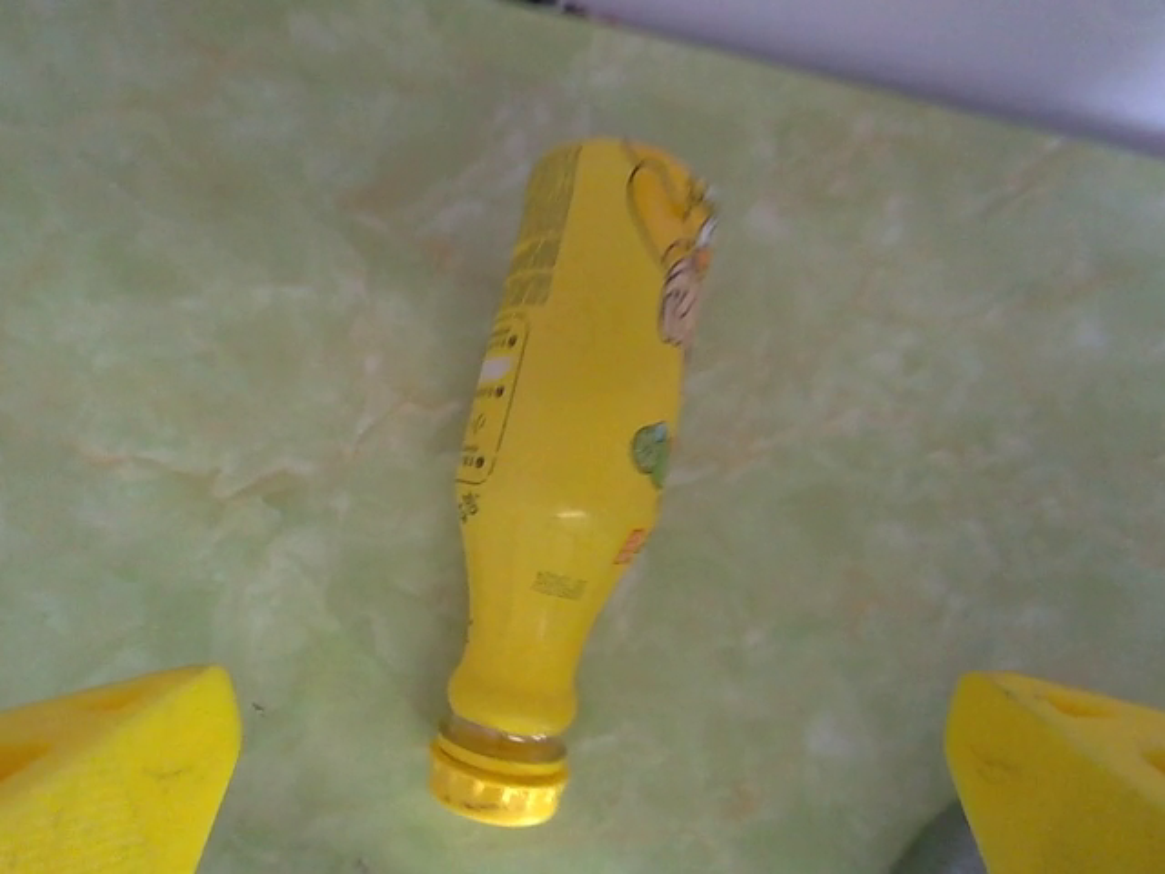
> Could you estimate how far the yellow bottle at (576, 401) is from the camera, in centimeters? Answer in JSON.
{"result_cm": 21.0}
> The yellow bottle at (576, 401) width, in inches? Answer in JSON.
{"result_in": 2.4}
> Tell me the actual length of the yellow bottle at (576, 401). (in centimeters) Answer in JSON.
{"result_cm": 20.6}
